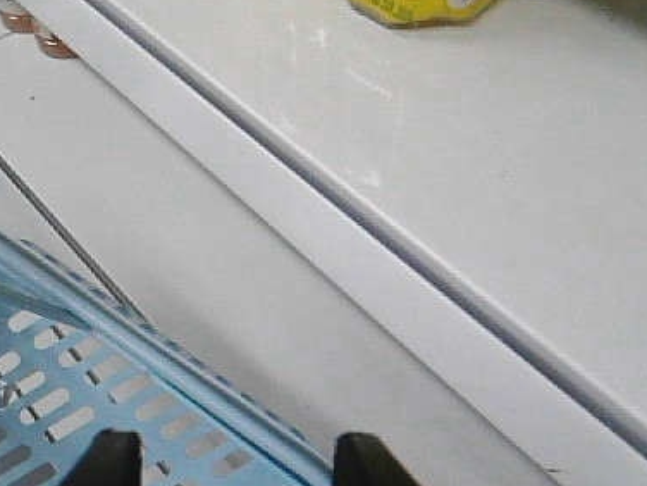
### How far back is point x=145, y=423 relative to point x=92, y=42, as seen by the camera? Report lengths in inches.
3.4

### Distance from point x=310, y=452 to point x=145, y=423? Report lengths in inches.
7.5

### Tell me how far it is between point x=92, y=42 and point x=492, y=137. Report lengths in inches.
7.8

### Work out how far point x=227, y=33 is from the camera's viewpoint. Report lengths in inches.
15.1

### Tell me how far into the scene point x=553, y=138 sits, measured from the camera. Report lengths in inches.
13.5

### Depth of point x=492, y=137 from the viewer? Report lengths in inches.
13.4

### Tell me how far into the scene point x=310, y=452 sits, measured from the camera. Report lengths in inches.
13.2

